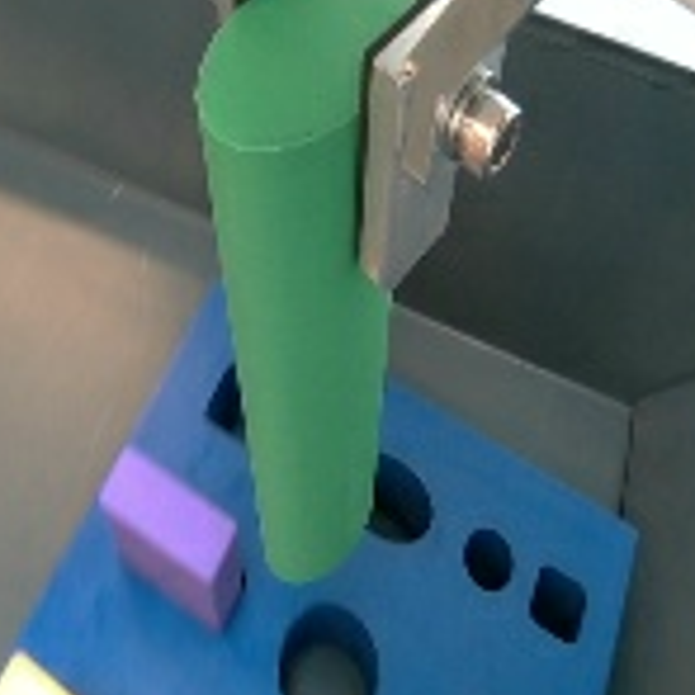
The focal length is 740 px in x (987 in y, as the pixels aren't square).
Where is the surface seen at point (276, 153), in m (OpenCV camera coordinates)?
(-0.011, -0.023, 0.117)

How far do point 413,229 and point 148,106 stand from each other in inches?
13.74

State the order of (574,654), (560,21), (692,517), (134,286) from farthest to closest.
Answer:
1. (134,286)
2. (692,517)
3. (560,21)
4. (574,654)

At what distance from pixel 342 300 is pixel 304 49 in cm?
3.8

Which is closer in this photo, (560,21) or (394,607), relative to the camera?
(394,607)

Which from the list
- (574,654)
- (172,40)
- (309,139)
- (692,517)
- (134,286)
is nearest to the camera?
(309,139)

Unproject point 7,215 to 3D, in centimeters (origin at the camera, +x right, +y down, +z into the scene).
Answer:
(-22.0, -6.4, 46.1)

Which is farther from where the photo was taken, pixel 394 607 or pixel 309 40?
pixel 394 607

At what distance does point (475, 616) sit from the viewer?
0.33 meters

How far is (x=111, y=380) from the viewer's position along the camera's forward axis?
0.42 m

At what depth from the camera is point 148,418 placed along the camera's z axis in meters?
0.36

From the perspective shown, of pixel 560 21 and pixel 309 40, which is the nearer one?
pixel 309 40

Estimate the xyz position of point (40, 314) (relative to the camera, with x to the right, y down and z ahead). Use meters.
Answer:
(-0.185, -0.015, 0.433)

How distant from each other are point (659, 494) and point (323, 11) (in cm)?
33.0

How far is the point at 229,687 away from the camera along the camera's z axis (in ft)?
1.02

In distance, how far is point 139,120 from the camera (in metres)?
0.45

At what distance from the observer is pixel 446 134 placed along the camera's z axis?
115mm

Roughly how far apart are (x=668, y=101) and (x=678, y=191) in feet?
0.12

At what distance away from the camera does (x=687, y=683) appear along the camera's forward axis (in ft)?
1.12

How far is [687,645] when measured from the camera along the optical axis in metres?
0.35

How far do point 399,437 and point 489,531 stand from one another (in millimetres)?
53

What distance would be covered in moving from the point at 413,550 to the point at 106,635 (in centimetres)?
13.9

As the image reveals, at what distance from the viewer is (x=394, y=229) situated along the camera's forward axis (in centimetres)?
12.9
